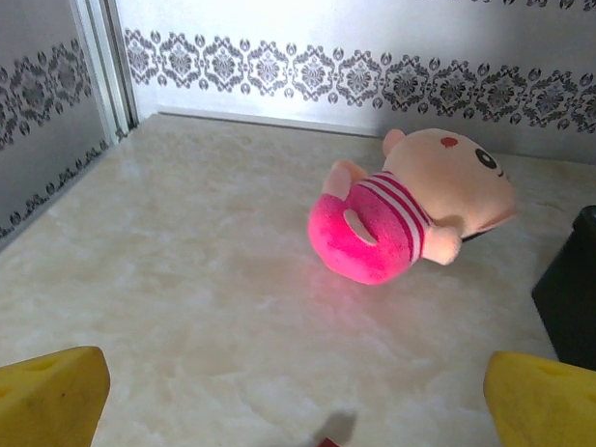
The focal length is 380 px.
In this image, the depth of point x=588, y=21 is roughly 42.6 cm.
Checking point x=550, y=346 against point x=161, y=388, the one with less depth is point x=161, y=388.
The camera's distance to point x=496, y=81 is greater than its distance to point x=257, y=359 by 22.3 cm.
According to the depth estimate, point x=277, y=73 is 50.4 cm from the camera.
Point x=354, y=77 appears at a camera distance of 49.4 cm.
